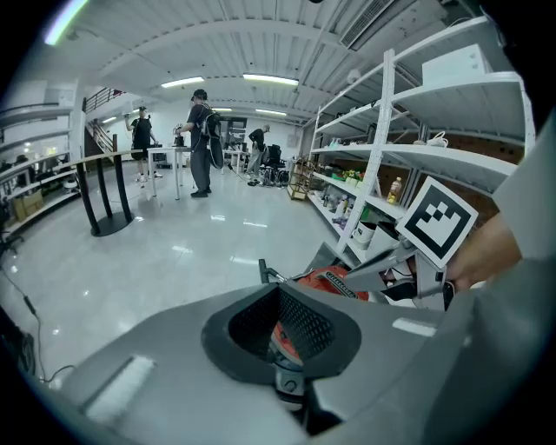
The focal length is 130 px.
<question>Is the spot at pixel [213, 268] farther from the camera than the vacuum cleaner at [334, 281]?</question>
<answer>Yes</answer>
